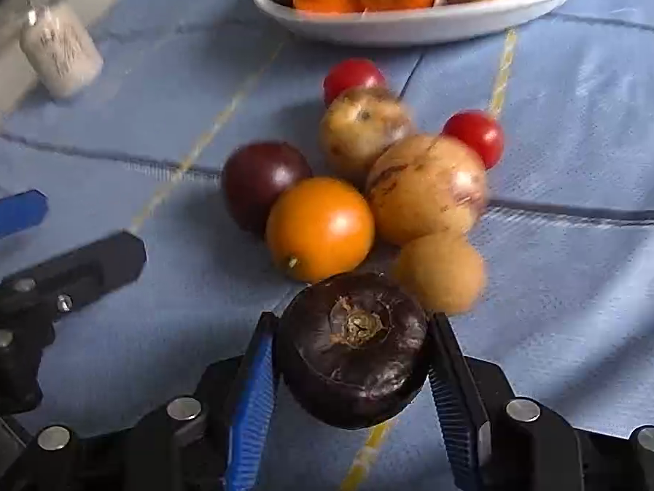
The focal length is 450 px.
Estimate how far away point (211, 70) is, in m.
0.310
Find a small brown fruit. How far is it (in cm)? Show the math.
Position in the image: (442, 273)
Edges: (415, 239), (474, 304)
Size in pixels = sqrt((474 - 415)^2 + (304 - 239)^2) = 88 px
Actual size: about 2.9 cm
Distance = focal length * actual size / size in pixels = 450 * 2.9 / 88 = 14.8 cm
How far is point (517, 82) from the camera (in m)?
0.223
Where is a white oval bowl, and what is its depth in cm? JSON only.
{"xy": [499, 17], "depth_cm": 22.0}
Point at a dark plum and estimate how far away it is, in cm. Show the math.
Position in the image: (264, 183)
Edges: (230, 216), (288, 143)
Size in pixels = sqrt((288 - 230)^2 + (216 - 143)^2) = 93 px
Actual size: about 3.9 cm
Distance = focal length * actual size / size in pixels = 450 * 3.9 / 93 = 18.9 cm
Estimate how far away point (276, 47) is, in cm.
30.6
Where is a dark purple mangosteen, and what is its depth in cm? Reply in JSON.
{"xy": [355, 357], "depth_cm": 10.5}
